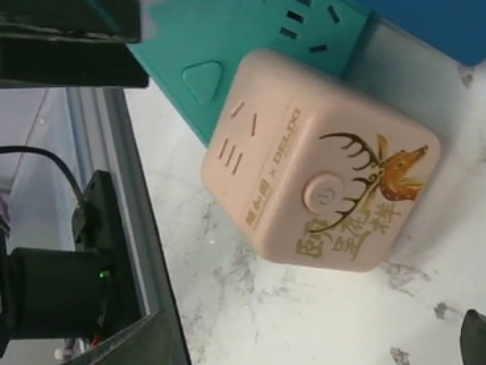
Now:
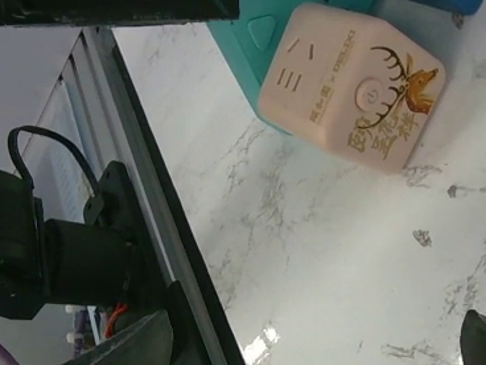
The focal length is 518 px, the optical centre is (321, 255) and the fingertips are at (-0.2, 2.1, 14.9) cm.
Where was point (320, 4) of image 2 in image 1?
[274, 53]
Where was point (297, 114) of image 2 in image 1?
[236, 207]
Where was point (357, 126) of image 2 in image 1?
[309, 230]
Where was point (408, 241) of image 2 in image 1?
[385, 357]
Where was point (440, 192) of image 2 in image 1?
[426, 307]
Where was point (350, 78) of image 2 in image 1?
[294, 175]
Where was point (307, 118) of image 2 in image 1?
[243, 218]
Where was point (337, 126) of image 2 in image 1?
[278, 233]
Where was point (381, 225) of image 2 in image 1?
[355, 327]
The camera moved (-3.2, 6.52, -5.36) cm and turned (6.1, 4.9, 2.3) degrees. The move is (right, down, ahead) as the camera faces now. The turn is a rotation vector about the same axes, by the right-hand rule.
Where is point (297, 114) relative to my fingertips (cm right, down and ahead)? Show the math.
In image 1: (236, 207)
Lens distortion: small
Corrected for the turn = (236, 207) rotated by (-6.1, -4.9, -2.3) degrees = (189, 266)
Shift in y = 266 - 114 = 152 px
Pixels from centre = 266 - 255 = 11 px
Depth = (focal length × move down - pixels from centre × move ahead) / shift = (518 × 6.52 - 11 × (-5.36)) / 152 = (3377.36 - (-58.96)) / 152 = 3436.32 / 152 = 22.6 cm
Right of the camera = (x - centre x) × depth / focal length = (297 - 321) × 22.6 / 518 = -1.0 cm
Down from the camera = (y - centre y) × depth / focal length = (114 - 255) × 22.6 / 518 = -6.2 cm
From the fingertips = (right, down, depth) - fingertips = (-1.0, -6.2, 22.6) - (-0.2, 2.1, 14.9) = (-0.8, -8.3, 7.7) cm
Between the fingers? no
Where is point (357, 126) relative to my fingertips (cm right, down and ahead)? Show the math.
In image 1: (309, 230)
Lens distortion: small
Corrected for the turn = (309, 230) rotated by (-6.1, -4.9, -2.3) degrees = (265, 287)
Shift in y = 287 - 126 = 161 px
Pixels from centre = 287 - 255 = 32 px
Depth = (focal length × move down - pixels from centre × move ahead) / shift = (518 × 6.52 - 32 × (-5.36)) / 161 = (3377.36 - (-171.52)) / 161 = 3548.88 / 161 = 22.0 cm
Right of the camera = (x - centre x) × depth / focal length = (357 - 321) × 22.0 / 518 = 1.5 cm
Down from the camera = (y - centre y) × depth / focal length = (126 - 255) × 22.0 / 518 = -5.5 cm
From the fingertips = (right, down, depth) - fingertips = (1.5, -5.5, 22.0) - (-0.2, 2.1, 14.9) = (1.7, -7.6, 7.1) cm
Between the fingers? no
